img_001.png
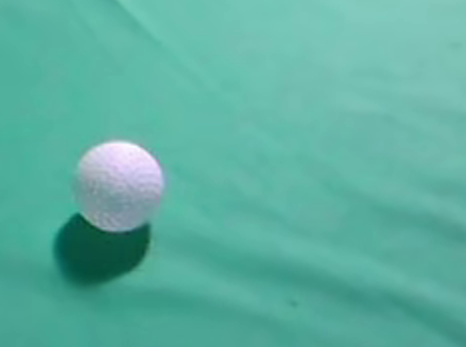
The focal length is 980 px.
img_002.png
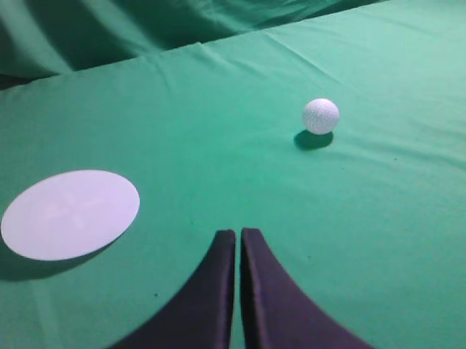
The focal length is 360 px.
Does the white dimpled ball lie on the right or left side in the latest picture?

right

